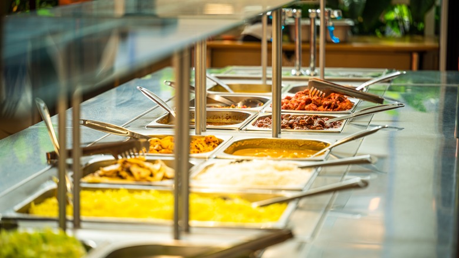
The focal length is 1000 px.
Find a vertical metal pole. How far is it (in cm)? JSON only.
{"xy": [181, 142], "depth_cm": 173.3}
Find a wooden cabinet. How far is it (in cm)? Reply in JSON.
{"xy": [336, 54], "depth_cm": 488.8}
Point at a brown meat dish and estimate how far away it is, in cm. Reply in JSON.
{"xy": [300, 122], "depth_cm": 263.3}
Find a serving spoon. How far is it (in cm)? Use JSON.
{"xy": [224, 99], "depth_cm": 305.4}
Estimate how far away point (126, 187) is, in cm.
201.3
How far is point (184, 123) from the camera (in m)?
1.72
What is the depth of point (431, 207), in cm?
190.5
